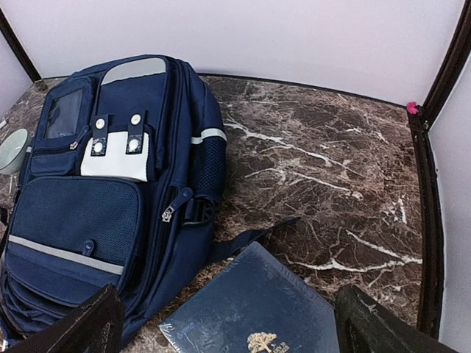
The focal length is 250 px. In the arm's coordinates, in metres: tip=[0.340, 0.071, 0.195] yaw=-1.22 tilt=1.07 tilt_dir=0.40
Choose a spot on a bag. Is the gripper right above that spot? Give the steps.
Bag: at (123, 174)
Where the gripper would land: (246, 321)
Error right in the image: about -0.143 m
Error up in the image: about 0.160 m
Image right, in the arm's axes = (cos(yaw), sin(yaw)) = (cos(-1.22), sin(-1.22)) = (0.344, -0.939)
Image up, in the arm's axes = (-sin(yaw), cos(yaw)) = (0.939, 0.344)
Move = error right * image right + error up * image up = -0.143 * (0.344, -0.939) + 0.160 * (0.939, 0.344) = (0.101, 0.189) m
Target = tip + move = (0.340, 0.071) + (0.101, 0.189) = (0.441, 0.260) m
Distance to move = sqrt(0.101^2 + 0.189^2) = 0.214 m
Lined up (within 0.02 m)? 0.214 >= 0.02, so no
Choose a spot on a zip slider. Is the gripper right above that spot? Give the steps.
Zip slider: at (185, 194)
Where the gripper would land: (246, 321)
Error right in the image: about -0.060 m
Error up in the image: about 0.132 m
Image right, in the arm's axes = (cos(yaw), sin(yaw)) = (cos(-1.22), sin(-1.22)) = (0.344, -0.939)
Image up, in the arm's axes = (-sin(yaw), cos(yaw)) = (0.939, 0.344)
Move = error right * image right + error up * image up = -0.060 * (0.344, -0.939) + 0.132 * (0.939, 0.344) = (0.103, 0.102) m
Target = tip + move = (0.340, 0.071) + (0.103, 0.102) = (0.443, 0.173) m
Distance to move = sqrt(0.103^2 + 0.102^2) = 0.145 m
Lined up (within 0.02 m)? 0.145 >= 0.02, so no
